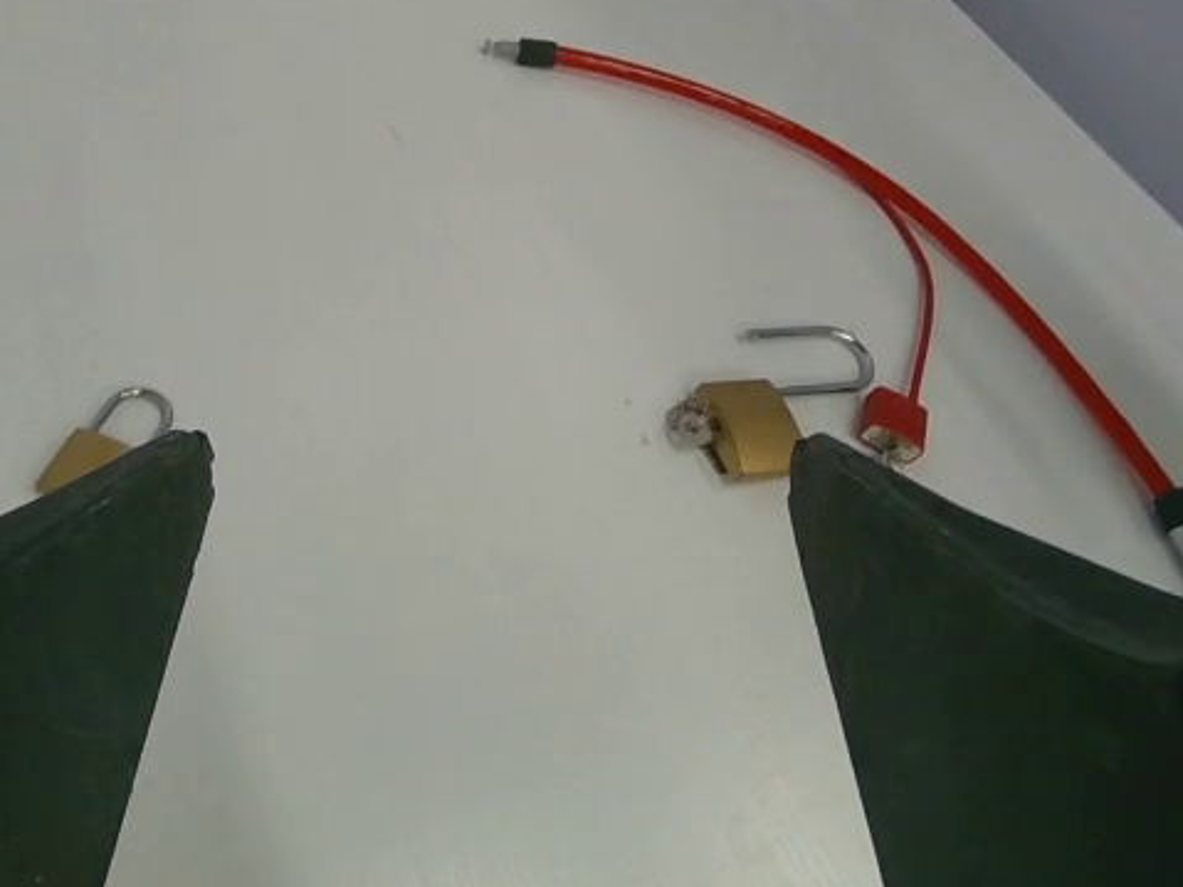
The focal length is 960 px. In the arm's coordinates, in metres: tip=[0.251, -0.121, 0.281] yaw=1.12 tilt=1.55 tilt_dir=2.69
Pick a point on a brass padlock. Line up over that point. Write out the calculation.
Brass padlock: at (742, 423)
Going straight down, the gripper lands at: (333, 830)
Offset right in the picture ≈ 0.183 m
Offset up in the picture ≈ 0.195 m
Picture right, in the arm's axes = (cos(yaw), sin(yaw)) = (cos(1.12), sin(1.12)) = (0.436, 0.900)
Picture up, in the arm's axes = (-sin(yaw), cos(yaw)) = (-0.900, 0.436)
Move = offset right · picture right + offset up · picture up = 0.183 · (0.436, 0.900) + 0.195 · (-0.900, 0.436) = (-0.096, 0.250) m
New position = tip + move = (0.251, -0.121) + (-0.096, 0.250) = (0.155, 0.129) m
Distance to move = √((-0.096)² + 0.250²) = 0.268 m
Lined up already (within 0.02 m)? 0.268 ≥ 0.02, so no
